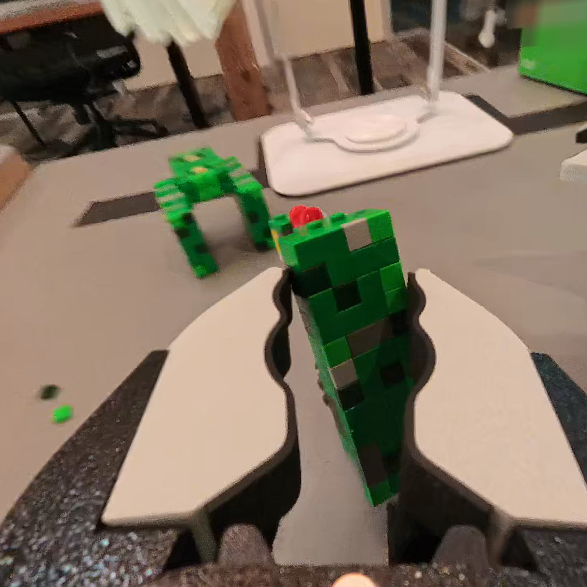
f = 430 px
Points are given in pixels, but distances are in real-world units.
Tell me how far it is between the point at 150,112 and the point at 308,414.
approx. 3.31 m
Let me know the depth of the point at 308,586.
approx. 0.05 m
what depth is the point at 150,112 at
approx. 3.11 m
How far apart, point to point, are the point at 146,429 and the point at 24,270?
approx. 0.36 m
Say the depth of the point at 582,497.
approx. 0.06 m
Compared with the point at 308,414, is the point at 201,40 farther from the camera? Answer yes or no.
yes
